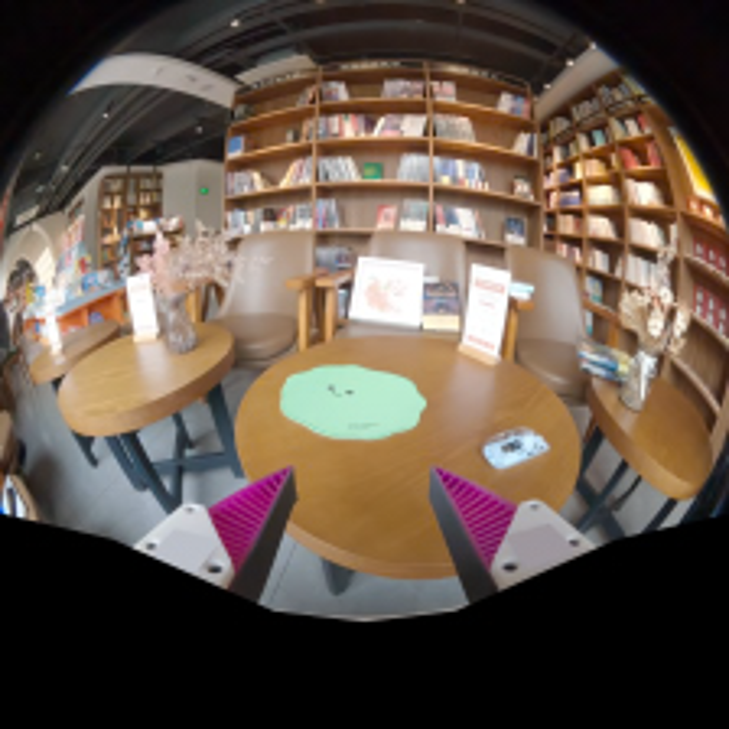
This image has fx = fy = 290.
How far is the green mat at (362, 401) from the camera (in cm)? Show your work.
Physical span ~ 24.6 cm
Edge pixels: (281, 401), (424, 401)
Span in pixels = 424 - 281 = 143 px
Depth = focal length * physical span / span in pixels = 290 * 24.6 / 143 = 49.9 cm
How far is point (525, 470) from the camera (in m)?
0.33
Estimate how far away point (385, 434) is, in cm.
40.6
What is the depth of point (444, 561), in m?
0.22
